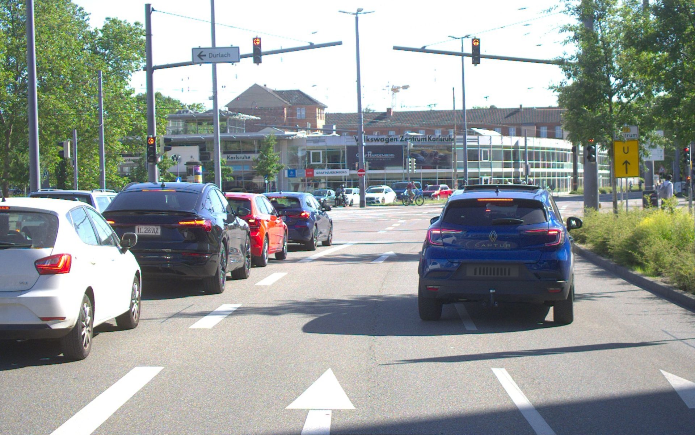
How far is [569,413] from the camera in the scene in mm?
8715

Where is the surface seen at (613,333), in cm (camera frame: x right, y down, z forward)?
(293, 131, 1357)

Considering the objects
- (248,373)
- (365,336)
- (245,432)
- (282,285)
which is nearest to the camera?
(245,432)

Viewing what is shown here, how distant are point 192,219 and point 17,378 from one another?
7409 mm

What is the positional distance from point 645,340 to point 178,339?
4.82m

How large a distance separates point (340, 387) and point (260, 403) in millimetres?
911

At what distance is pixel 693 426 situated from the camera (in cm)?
821

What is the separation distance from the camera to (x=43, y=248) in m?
10.8

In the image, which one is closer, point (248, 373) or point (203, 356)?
point (248, 373)

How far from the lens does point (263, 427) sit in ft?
26.6

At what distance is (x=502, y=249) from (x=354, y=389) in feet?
14.3

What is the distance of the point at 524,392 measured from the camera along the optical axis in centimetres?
962

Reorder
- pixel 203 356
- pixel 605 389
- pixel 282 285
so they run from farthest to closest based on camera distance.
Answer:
1. pixel 282 285
2. pixel 203 356
3. pixel 605 389

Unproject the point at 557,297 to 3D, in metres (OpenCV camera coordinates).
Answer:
(2.29, 0.90, 13.40)

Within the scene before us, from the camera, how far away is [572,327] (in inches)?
554

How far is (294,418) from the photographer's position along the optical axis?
8.37 meters

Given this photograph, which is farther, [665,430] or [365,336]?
[365,336]

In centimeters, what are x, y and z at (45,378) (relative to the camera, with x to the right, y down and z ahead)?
(-245, 135, 1014)

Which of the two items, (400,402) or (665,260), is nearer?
(400,402)

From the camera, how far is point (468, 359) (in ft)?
37.7

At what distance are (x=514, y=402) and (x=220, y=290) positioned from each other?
9.50 meters

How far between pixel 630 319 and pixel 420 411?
22.1 ft

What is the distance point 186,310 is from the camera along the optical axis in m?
15.6
